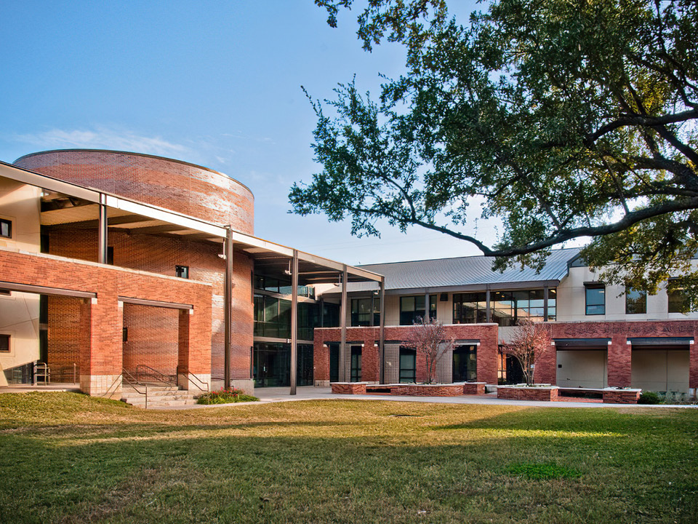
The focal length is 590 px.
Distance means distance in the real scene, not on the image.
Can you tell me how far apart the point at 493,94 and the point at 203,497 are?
7875 millimetres

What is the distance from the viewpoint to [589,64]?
33.3 ft

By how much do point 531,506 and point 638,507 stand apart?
118 cm

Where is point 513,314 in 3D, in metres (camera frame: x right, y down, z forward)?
(11.62, 3.67, 41.57)

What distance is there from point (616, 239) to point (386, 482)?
1178 centimetres

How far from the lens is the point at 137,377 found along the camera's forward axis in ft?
89.3

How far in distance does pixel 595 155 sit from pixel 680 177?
1757 millimetres

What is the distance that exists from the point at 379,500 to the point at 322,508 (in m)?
0.76

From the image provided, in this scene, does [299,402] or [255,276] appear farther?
[255,276]

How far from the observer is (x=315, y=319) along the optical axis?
148ft

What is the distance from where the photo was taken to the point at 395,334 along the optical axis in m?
41.0

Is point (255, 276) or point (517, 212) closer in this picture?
point (517, 212)

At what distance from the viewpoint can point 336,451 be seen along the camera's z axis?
10845mm

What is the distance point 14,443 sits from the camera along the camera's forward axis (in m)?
11.0

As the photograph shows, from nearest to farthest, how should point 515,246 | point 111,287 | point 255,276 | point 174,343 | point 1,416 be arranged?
point 515,246 → point 1,416 → point 111,287 → point 174,343 → point 255,276

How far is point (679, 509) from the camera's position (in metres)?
6.43

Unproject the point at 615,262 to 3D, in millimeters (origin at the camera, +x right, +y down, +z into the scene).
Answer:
(7888, 11, 17430)

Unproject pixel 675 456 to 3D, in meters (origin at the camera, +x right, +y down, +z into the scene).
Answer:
(5.53, 3.29, 9.96)

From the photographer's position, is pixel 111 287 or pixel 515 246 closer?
pixel 515 246

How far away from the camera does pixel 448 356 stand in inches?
1539

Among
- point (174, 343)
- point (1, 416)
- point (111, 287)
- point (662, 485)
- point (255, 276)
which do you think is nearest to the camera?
point (662, 485)

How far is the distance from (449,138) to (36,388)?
16.9m

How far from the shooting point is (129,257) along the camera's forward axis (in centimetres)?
2794
